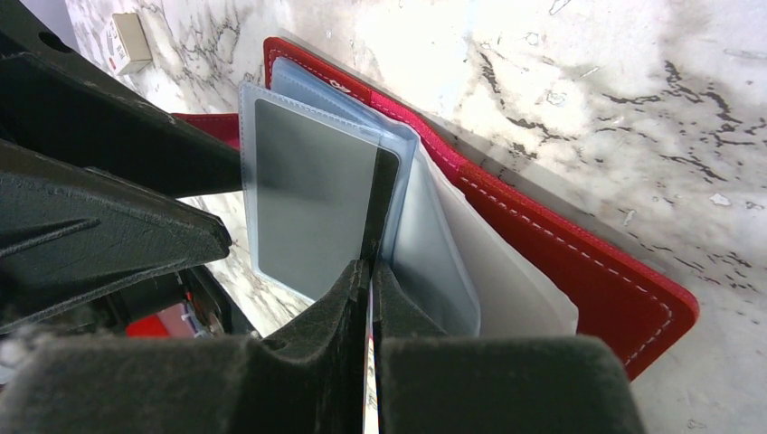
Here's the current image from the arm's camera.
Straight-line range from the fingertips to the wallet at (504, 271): 6 cm.
